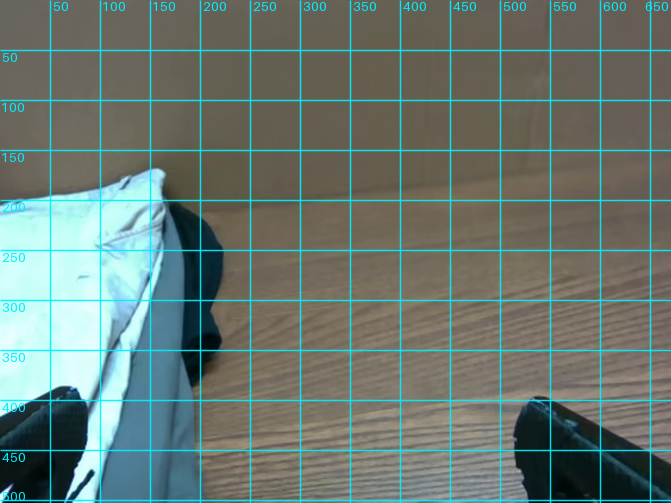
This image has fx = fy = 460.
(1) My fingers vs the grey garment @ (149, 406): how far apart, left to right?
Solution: 9.7 centimeters to the left
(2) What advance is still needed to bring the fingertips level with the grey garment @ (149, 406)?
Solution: 13.9 centimeters
